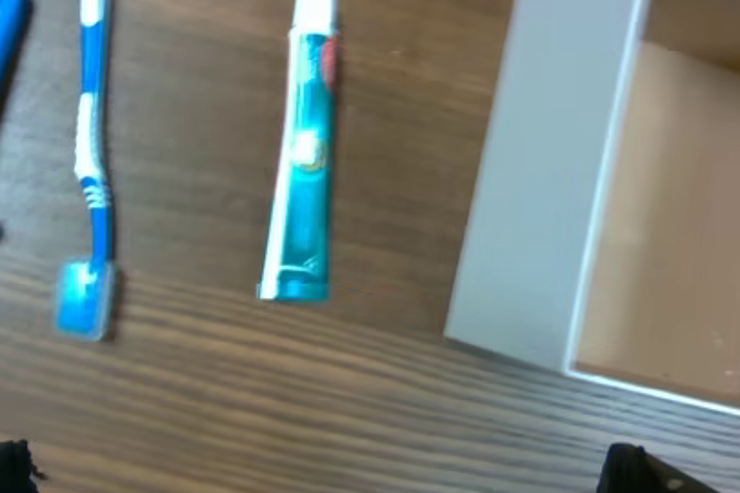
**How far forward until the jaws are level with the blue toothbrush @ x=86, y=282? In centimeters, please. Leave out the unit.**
15.6

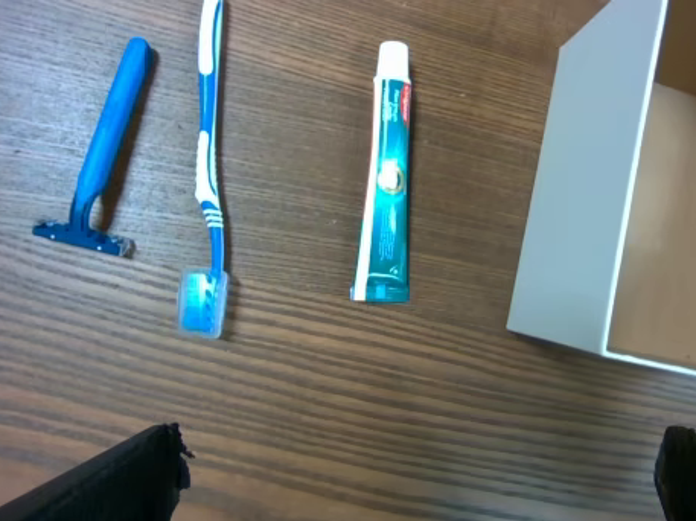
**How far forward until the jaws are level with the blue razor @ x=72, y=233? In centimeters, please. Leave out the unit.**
15.9

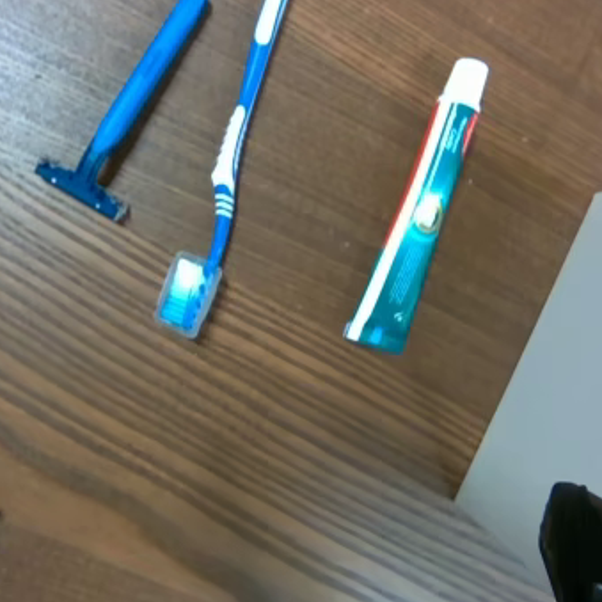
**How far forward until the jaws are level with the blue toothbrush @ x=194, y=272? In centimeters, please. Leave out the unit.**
17.3

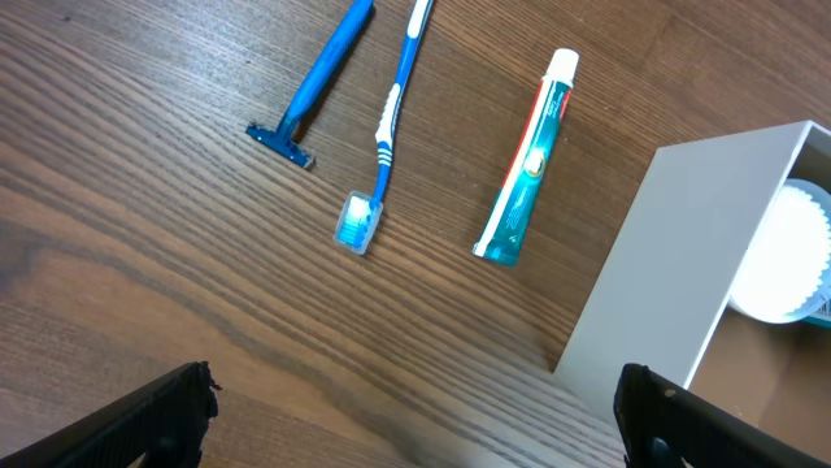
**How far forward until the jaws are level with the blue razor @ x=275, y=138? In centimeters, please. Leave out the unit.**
18.5

